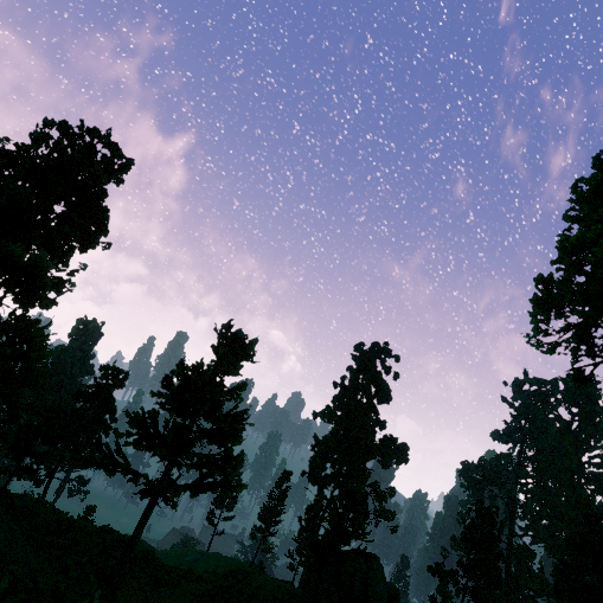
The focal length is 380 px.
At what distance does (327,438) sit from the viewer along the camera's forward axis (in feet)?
174

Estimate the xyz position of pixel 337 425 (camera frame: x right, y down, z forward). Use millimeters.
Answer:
(5480, 18895, 55448)

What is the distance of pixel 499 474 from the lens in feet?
239

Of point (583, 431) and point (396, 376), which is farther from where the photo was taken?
point (583, 431)

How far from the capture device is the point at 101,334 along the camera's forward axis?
80708 millimetres

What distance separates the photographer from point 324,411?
5973 cm

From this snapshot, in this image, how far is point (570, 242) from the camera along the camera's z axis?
17.9m

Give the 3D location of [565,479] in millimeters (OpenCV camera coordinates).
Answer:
(49814, 33596, 66133)

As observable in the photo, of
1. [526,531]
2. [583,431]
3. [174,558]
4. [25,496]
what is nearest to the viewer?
[25,496]

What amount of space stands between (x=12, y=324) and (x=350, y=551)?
56.7 ft

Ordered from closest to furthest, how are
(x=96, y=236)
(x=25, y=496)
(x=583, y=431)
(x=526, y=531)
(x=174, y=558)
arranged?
(x=25, y=496)
(x=96, y=236)
(x=174, y=558)
(x=526, y=531)
(x=583, y=431)

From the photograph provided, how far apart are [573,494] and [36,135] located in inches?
3624

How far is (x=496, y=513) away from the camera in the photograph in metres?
45.2

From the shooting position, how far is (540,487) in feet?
226

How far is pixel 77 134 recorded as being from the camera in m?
29.3

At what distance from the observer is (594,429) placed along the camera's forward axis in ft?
238

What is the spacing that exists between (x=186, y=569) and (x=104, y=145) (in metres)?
28.4

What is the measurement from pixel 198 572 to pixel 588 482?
3376 inches

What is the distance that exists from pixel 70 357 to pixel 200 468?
77.1 metres

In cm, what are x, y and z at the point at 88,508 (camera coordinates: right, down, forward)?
(-1577, 1555, 2813)

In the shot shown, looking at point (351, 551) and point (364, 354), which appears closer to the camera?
point (351, 551)

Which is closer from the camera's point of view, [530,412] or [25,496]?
[25,496]

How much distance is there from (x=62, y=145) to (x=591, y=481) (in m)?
98.2
